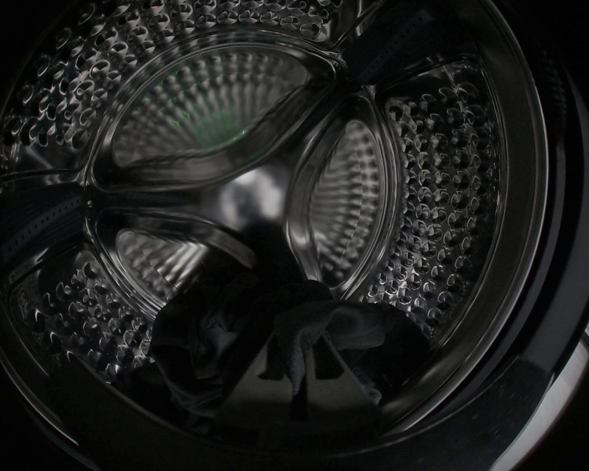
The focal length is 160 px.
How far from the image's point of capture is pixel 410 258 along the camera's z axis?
22.0 centimetres

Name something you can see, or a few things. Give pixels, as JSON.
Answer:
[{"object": "drum", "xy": [442, 183]}]

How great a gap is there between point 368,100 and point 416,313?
332 millimetres

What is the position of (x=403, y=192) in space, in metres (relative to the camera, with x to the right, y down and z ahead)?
(0.189, -0.072, 0.235)

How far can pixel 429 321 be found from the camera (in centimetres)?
16.0

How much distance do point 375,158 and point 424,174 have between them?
0.287 feet

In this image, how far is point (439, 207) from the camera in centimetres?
17.7

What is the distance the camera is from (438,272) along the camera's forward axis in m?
0.172

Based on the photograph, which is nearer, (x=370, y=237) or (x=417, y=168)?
(x=417, y=168)

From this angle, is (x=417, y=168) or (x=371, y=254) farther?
(x=371, y=254)

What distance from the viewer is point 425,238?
20.1 centimetres

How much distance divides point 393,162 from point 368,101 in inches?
4.23

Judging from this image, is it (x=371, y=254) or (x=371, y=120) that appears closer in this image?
(x=371, y=120)

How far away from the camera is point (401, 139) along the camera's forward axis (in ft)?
0.647

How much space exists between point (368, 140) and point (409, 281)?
23.9 cm

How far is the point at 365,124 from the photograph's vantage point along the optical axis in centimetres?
20.8

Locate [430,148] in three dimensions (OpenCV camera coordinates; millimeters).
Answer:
(188, -118, 158)

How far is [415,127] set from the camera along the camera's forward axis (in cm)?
16.3
